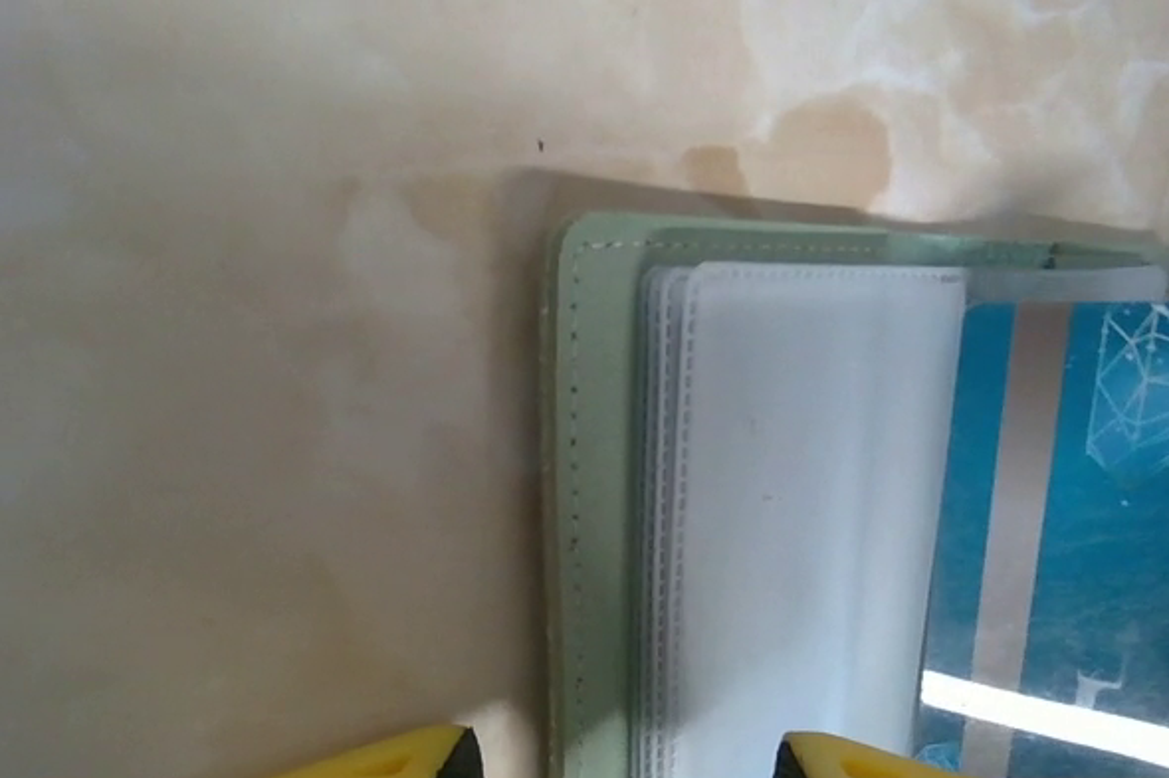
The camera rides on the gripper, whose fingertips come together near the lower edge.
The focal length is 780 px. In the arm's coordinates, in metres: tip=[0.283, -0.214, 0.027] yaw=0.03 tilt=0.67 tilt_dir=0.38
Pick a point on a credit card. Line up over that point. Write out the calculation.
Credit card: at (1110, 537)
Going straight down, the gripper lands at: (592, 738)
Gap right in the picture ≈ 0.085 m
Gap up in the picture ≈ 0.016 m
Picture right, in the arm's axes = (cos(yaw), sin(yaw)) = (cos(0.03), sin(0.03)) = (1.000, 0.030)
Picture up, in the arm's axes = (-sin(yaw), cos(yaw)) = (-0.030, 1.000)
Move = gap right * picture right + gap up * picture up = 0.085 * (1.000, 0.030) + 0.016 * (-0.030, 1.000) = (0.085, 0.019) m
Target = tip + move = (0.283, -0.214) + (0.085, 0.019) = (0.368, -0.195) m
Distance to move = sqrt(0.085^2 + 0.019^2) = 0.087 m
Already lined up (within 0.02 m)? 0.087 >= 0.02, so no
